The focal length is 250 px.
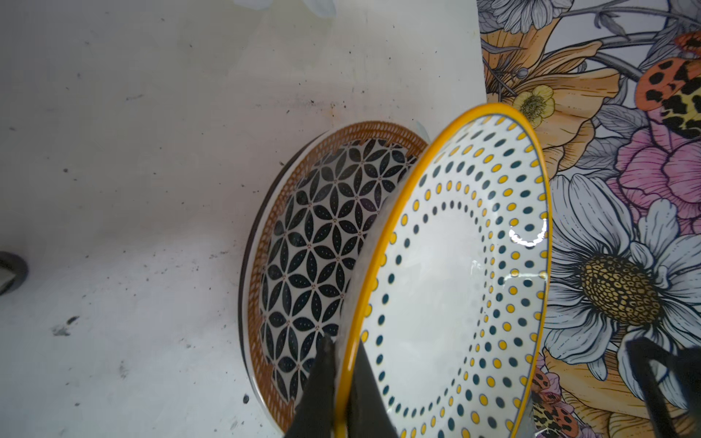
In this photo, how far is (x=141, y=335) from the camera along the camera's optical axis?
124mm

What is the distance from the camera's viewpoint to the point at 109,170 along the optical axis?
0.117 meters

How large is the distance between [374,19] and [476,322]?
269 mm

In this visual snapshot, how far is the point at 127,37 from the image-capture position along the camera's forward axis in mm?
121

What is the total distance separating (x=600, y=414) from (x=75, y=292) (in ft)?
2.292

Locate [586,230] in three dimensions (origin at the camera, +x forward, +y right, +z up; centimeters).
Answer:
(38.0, 37.8, -2.7)

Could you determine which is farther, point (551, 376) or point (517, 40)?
point (551, 376)

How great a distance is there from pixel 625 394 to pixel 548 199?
46.5cm

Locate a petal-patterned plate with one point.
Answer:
(314, 246)

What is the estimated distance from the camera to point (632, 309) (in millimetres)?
361

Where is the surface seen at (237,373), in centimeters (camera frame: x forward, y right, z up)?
(15.3, -6.5, -9.4)

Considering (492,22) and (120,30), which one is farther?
(492,22)

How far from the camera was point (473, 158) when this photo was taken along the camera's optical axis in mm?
148

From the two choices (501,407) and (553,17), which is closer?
(501,407)

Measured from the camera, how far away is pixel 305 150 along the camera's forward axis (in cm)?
13.0

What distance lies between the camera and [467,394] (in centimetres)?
17.8

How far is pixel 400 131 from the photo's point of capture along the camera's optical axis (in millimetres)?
180

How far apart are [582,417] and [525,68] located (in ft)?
1.887
